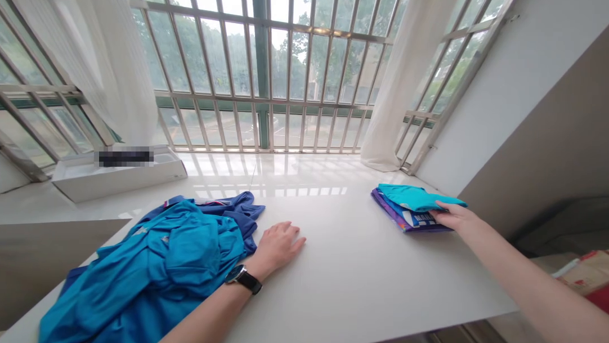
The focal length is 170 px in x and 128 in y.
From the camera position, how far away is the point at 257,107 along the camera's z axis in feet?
3.556

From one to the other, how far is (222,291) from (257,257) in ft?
0.262

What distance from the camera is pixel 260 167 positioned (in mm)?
1345

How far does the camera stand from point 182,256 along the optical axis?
33.3cm

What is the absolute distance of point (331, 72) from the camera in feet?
3.122

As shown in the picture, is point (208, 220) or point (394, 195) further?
point (394, 195)

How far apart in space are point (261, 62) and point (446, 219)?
1.183 m

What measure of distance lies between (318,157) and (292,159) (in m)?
0.193

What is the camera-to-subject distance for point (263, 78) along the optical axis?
954 millimetres

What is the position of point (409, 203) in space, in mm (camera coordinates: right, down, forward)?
(297, 117, 478)

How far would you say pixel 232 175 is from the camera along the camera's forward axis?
4.577 ft

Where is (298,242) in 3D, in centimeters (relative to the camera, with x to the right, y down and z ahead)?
(-1.4, 22.2, 41.2)

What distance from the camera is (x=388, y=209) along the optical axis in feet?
1.791

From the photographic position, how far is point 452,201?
0.458m

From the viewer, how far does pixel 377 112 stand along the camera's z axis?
1.006m

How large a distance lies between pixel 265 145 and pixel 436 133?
1.016 meters

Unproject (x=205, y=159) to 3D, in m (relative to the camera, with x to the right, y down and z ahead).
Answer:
(-0.684, -0.109, 1.243)

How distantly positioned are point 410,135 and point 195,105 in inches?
49.19

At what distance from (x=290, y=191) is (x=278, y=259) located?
116.4cm
